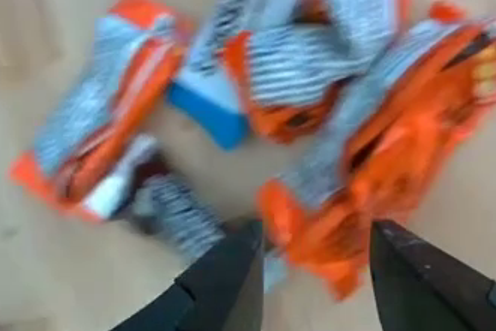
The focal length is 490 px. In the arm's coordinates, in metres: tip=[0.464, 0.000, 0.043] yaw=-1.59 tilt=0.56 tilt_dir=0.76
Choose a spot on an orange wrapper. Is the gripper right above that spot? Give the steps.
Orange wrapper: at (384, 161)
Going straight down, the gripper lands at: (353, 237)
Gap right in the image ≈ 0.009 m
Gap up in the image ≈ 0.020 m
Image right, in the arm's axes = (cos(yaw), sin(yaw)) = (cos(-1.59), sin(-1.59)) = (-0.019, -1.000)
Image up, in the arm's axes = (-sin(yaw), cos(yaw)) = (1.000, -0.019)
Move = gap right × image right + gap up × image up = 0.009 × (-0.019, -1.000) + 0.020 × (1.000, -0.019) = (0.020, -0.009) m
Goal = tip + move = (0.464, 0.000) + (0.020, -0.009) = (0.484, -0.009) m
Length of the move = √(0.020² + (-0.009)²) = 0.022 m
Lined up (within 0.02 m)? 0.022 ≥ 0.02, so no
